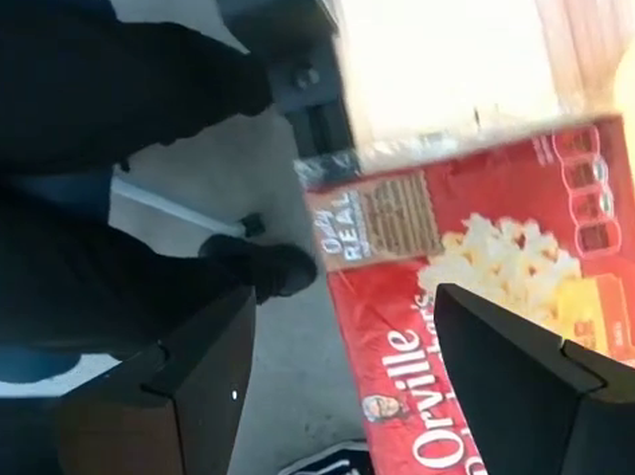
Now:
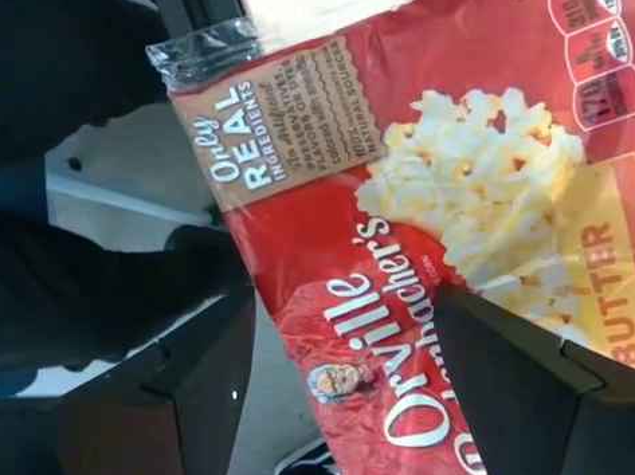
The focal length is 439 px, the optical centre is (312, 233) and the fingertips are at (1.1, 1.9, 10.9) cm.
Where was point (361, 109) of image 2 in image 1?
[429, 219]
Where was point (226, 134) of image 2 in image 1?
[336, 222]
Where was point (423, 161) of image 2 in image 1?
[467, 260]
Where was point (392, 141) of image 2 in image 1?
[447, 243]
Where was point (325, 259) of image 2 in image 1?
[389, 317]
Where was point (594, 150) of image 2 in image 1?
[585, 269]
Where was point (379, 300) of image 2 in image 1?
[424, 357]
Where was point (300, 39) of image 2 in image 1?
[393, 167]
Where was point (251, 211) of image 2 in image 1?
[345, 275]
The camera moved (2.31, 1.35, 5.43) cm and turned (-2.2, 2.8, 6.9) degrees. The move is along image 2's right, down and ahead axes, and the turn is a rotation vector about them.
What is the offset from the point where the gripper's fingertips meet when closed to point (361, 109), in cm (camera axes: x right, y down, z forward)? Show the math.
Match in image 1: (429, 219)
Lens distortion: small
Without the rotation = (429, 219) rotated by (2.2, -2.8, -6.9) degrees = (403, 190)
Disparity in y = 190 - 109 = 81 px
Pixels from centre = 190 - 233 = -43 px
Depth = (focal length · move down - pixels from centre · move ahead) / disparity = (439 · 1.35 - (-43) · 5.43) / 81 = (592.65 - (-233.49)) / 81 = 826.14 / 81 = 10.2 cm
Right of the camera = (x - centre x) · depth / focal length = (361 - 312) · 10.2 / 439 = 1.1 cm
Down from the camera = (y - centre y) · depth / focal length = (109 - 233) · 10.2 / 439 = -2.9 cm
Offset = (right, down, depth) - fingertips = (1.1, -2.9, 10.2) - (1.1, 1.9, 10.9) = (0.0, -4.8, -0.7) cm
Between the fingers? no
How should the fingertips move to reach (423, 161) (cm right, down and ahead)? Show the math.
Match in image 1: (467, 260)
Lens distortion: small
Without the rotation = (467, 260) rotated by (2.2, -2.8, -6.9) degrees = (444, 226)
Disparity in y = 226 - 161 = 65 px
Pixels from centre = 226 - 233 = -7 px
Depth = (focal length · move down - pixels from centre · move ahead) / disparity = (439 · 1.35 - (-7) · 5.43) / 65 = (592.65 - (-38.01)) / 65 = 630.66 / 65 = 9.7 cm
Right of the camera = (x - centre x) · depth / focal length = (423 - 312) · 9.7 / 439 = 2.5 cm
Down from the camera = (y - centre y) · depth / focal length = (161 - 233) · 9.7 / 439 = -1.6 cm
Offset = (right, down, depth) - fingertips = (2.5, -1.6, 9.7) - (1.1, 1.9, 10.9) = (1.4, -3.5, -1.2) cm
Between the fingers? no
